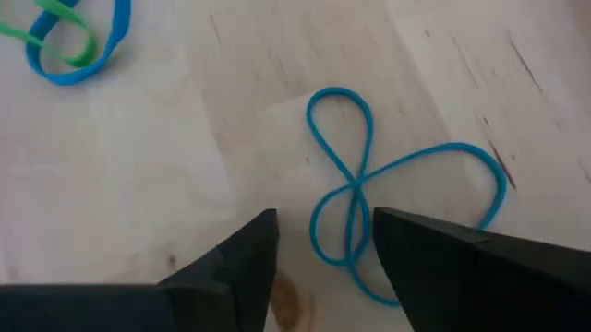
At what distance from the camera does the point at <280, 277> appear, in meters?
0.104
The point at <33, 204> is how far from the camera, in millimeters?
110
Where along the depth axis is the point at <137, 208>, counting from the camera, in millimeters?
109
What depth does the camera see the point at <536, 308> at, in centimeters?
3.8
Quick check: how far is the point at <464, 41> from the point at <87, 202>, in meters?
0.159
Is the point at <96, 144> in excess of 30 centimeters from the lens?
nope
